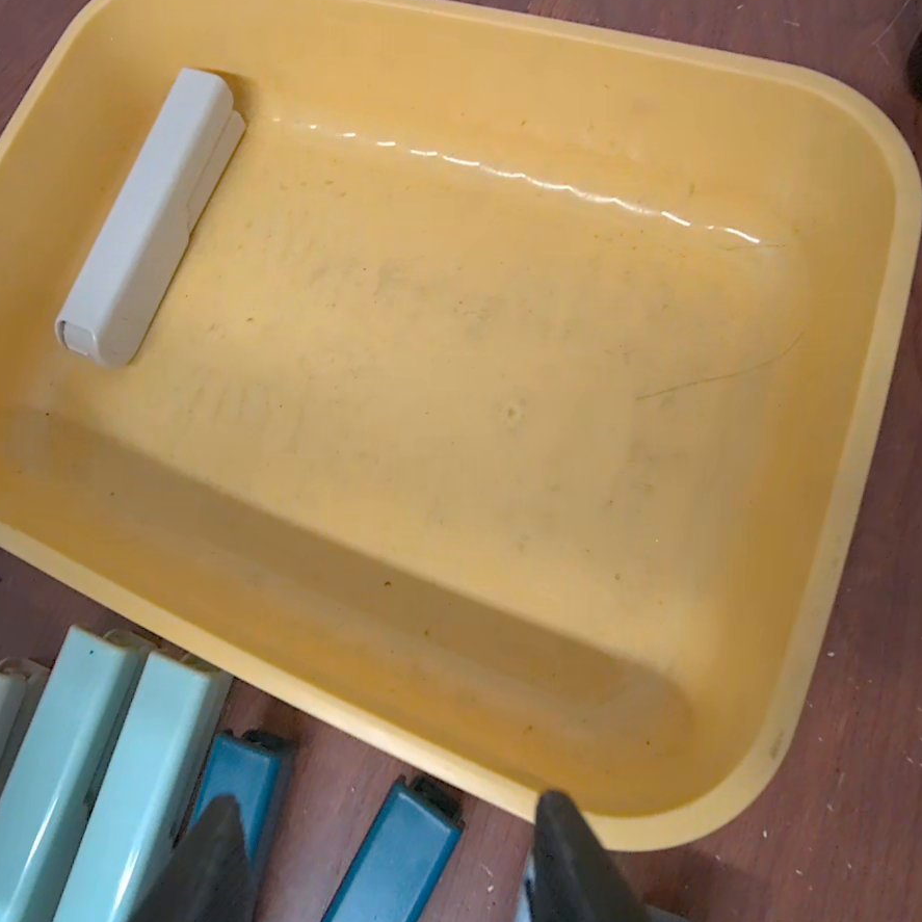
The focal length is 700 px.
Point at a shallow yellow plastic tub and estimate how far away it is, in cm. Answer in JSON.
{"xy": [465, 465], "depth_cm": 29.5}
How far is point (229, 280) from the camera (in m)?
0.340
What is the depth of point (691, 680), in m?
0.255
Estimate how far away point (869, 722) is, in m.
0.246
